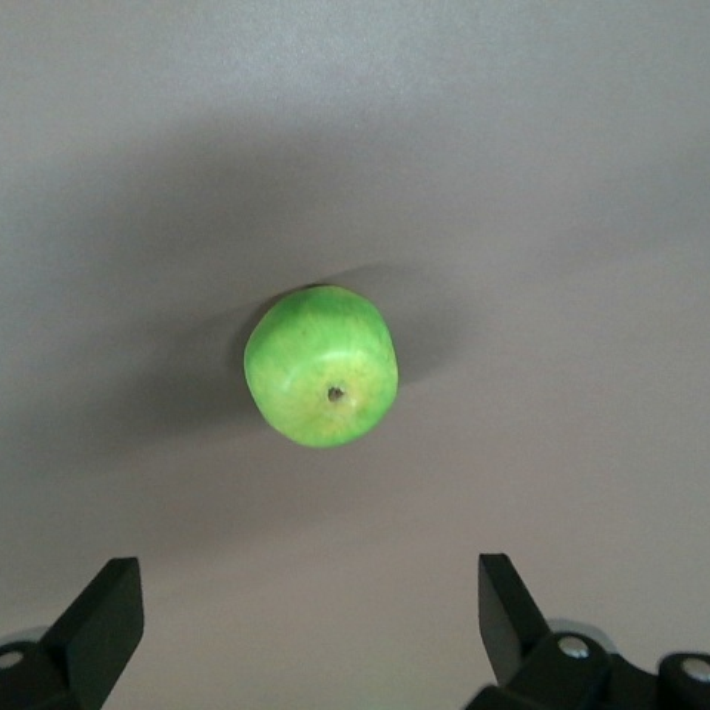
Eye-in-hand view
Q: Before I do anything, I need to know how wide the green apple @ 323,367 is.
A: approximately 7.6 cm
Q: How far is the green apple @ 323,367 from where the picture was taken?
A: approximately 27.0 cm
